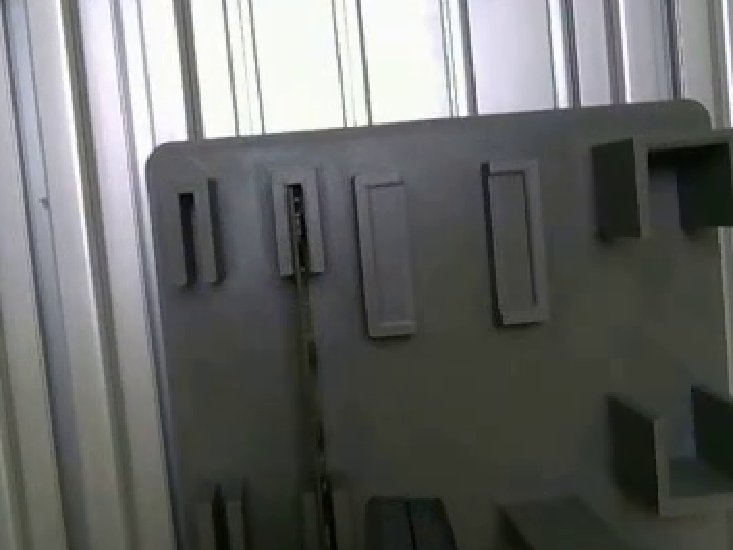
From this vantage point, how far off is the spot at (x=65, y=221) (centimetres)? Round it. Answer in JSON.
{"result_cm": 29}
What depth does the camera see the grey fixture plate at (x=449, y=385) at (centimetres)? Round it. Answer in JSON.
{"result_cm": 30}
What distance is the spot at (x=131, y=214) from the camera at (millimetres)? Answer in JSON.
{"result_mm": 296}
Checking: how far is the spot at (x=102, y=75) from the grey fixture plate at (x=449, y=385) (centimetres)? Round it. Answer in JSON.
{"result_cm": 17}
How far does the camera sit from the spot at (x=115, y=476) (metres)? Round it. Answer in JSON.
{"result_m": 0.30}
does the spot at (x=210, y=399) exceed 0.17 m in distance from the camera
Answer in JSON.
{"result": true}
